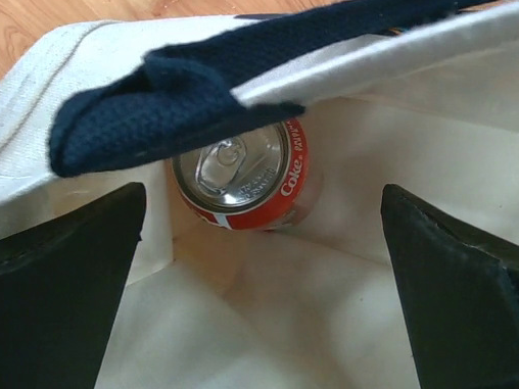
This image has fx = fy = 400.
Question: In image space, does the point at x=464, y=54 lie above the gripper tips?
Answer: Yes.

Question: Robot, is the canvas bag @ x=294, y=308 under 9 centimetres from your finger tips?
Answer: No.

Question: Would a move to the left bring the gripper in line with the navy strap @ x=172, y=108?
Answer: Yes.

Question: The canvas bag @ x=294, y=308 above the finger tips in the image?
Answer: No.

